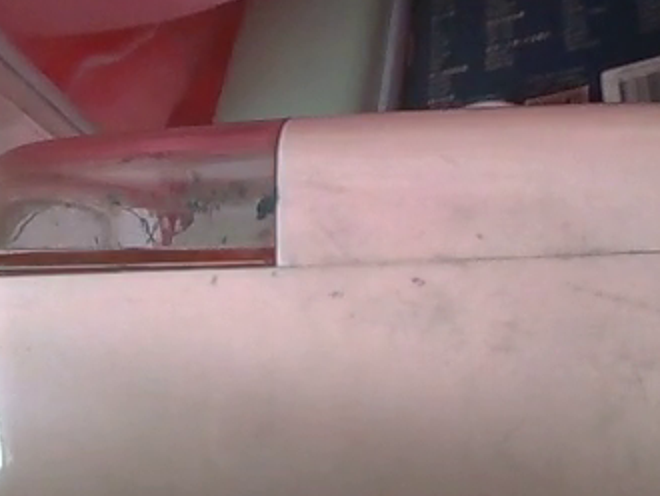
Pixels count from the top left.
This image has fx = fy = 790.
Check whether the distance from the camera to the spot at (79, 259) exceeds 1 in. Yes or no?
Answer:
Yes
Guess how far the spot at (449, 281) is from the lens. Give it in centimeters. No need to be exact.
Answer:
6 cm
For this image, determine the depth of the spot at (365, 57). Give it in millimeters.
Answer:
313 mm
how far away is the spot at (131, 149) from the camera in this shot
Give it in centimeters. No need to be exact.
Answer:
7 cm
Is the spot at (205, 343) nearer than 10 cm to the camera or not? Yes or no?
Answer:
Yes
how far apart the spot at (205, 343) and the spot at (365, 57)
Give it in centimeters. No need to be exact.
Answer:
26 cm
